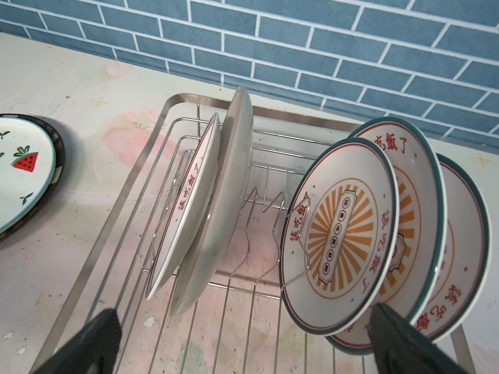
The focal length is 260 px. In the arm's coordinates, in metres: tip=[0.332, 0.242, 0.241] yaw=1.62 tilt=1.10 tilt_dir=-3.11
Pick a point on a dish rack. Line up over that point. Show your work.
Dish rack: pixel (235, 343)
Spot straight below the gripper: (230, 356)
Gap right in the picture ≈ 0.006 m
Gap up in the picture ≈ 0.012 m
Picture right, in the arm's axes = (cos(yaw), sin(yaw)) = (cos(1.62), sin(1.62)) = (-0.049, 0.999)
Picture up, in the arm's axes = (-sin(yaw), cos(yaw)) = (-0.999, -0.049)
Move = gap right * picture right + gap up * picture up = 0.006 * (-0.049, 0.999) + 0.012 * (-0.999, -0.049) = (-0.012, 0.005) m
New position = tip + move = (0.332, 0.242) + (-0.012, 0.005) = (0.320, 0.247) m
Length of the move = sqrt((-0.012)^2 + 0.005^2) = 0.013 m
Lined up before moving (within 0.02 m)? 0.013 < 0.02, so yes
